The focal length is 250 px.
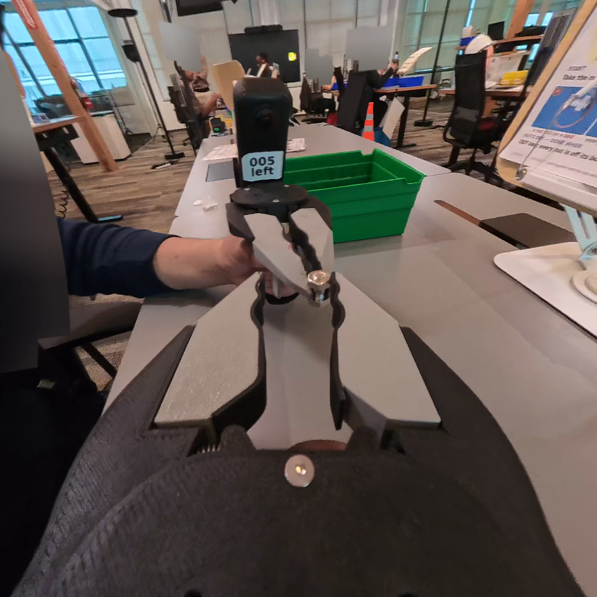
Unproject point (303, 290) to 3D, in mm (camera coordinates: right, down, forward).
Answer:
(3, -5, 160)

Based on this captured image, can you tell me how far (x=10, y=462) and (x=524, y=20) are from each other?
6.806 meters

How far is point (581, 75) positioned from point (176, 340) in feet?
1.440

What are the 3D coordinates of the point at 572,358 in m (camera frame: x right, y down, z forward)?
(0.272, 0.059, 0.249)

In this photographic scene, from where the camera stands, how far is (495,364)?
250 millimetres

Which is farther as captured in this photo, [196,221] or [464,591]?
[196,221]

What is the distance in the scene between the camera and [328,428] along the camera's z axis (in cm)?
21.6

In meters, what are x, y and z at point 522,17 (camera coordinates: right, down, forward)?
(3.413, -4.285, 3.816)

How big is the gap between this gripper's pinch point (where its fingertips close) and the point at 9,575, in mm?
341

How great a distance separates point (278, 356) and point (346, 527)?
0.779ft

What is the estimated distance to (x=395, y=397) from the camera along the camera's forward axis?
0.068 metres

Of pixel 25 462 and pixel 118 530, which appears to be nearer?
pixel 118 530

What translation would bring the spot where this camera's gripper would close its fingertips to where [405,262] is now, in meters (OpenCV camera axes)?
(0.167, -0.041, 0.239)

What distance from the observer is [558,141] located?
10.45 inches

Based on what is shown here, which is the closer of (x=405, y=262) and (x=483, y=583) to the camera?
(x=483, y=583)

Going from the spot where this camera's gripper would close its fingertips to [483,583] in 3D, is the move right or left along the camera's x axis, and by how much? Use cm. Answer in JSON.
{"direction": "right", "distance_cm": 2.8}

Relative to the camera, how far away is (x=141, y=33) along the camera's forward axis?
15.689 ft

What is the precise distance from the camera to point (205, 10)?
1184 mm

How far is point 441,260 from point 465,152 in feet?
13.146

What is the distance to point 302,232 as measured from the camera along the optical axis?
0.199 m

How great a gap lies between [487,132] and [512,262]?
2703 mm

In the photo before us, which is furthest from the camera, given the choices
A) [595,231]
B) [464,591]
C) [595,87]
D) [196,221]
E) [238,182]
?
[238,182]

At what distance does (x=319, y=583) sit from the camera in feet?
0.122

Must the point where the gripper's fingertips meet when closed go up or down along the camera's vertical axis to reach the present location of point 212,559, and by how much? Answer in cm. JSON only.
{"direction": "down", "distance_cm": 5.5}

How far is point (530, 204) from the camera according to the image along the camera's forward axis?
1.680ft

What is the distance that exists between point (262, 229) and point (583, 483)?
294mm

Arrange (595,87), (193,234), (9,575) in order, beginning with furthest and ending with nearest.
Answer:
(193,234) → (595,87) → (9,575)
